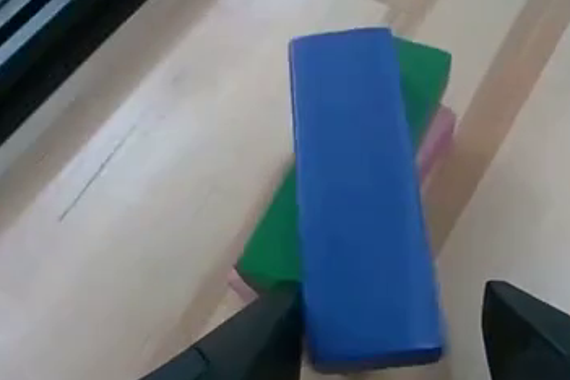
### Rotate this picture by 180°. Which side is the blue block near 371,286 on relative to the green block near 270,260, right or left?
left

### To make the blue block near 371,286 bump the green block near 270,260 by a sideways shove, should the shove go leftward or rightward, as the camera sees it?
leftward

